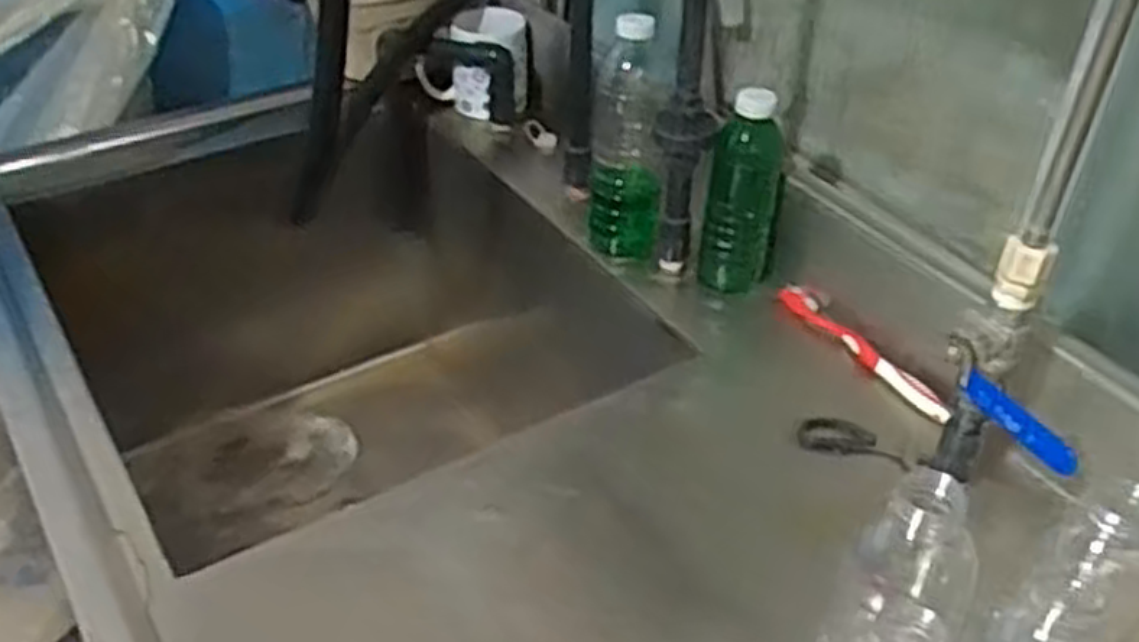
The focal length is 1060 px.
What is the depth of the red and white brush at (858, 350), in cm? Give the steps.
Edges: (784, 287), (951, 417)
Real size parallel to the image plane: about 16.9 cm
Apparent size = sqrt((951 - 784)^2 + (417 - 287)^2) = 212 px
Distance from the camera = focal length * real size / apparent size = 1060 * 16.9 / 212 = 84.5 cm
